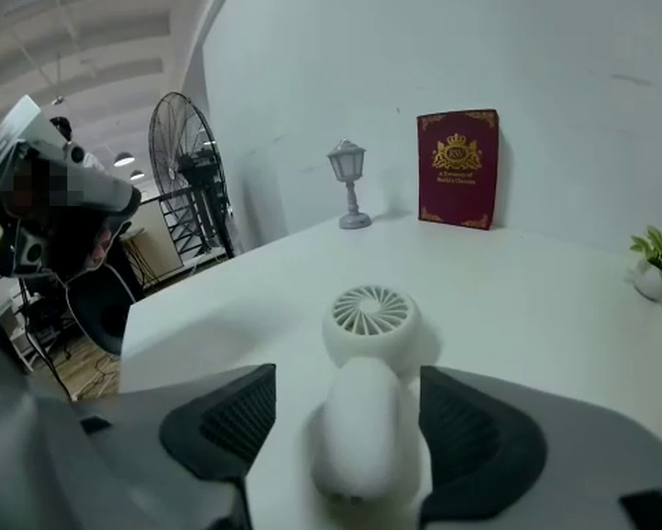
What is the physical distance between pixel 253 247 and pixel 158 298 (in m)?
1.31

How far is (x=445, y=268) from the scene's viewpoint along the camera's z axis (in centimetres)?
24.8

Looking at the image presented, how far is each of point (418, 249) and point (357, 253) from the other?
9.8cm

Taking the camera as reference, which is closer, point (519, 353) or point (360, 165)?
point (519, 353)

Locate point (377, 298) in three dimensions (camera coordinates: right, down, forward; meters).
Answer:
(0.034, 0.025, 0.151)

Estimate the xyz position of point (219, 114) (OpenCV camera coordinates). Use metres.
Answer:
(-0.815, -1.062, 1.190)

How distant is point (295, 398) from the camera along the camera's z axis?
0.13 metres

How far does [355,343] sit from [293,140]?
0.81 m

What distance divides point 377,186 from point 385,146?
109 mm

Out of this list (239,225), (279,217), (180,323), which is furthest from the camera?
(239,225)

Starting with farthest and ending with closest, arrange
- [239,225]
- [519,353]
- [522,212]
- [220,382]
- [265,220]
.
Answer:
[239,225]
[265,220]
[522,212]
[519,353]
[220,382]

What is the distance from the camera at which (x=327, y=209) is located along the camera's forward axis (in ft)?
2.40

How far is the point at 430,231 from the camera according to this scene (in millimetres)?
367

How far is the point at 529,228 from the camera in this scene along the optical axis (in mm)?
291

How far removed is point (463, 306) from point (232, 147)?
1.49 m

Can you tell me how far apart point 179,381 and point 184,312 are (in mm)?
122

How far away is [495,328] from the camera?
0.485ft

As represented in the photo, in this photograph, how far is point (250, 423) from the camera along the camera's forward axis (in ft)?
0.22

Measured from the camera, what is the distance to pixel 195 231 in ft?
8.67

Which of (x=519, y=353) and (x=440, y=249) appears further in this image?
(x=440, y=249)

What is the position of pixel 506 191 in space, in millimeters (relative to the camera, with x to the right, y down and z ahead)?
(331, -139, 303)

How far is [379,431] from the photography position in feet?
0.26

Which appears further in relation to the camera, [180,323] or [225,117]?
[225,117]
